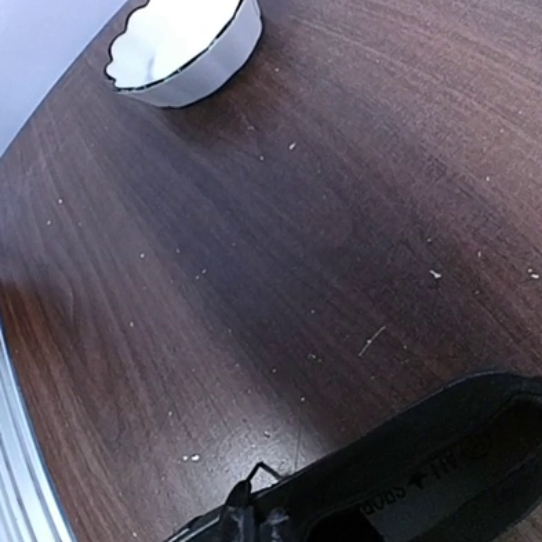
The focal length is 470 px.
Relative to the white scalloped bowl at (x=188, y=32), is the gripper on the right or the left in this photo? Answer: Right
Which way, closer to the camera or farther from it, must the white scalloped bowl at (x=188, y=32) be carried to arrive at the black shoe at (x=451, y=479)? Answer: Closer
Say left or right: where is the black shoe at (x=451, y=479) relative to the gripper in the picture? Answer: Right
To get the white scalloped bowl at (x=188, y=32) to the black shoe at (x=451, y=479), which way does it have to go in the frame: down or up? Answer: Down
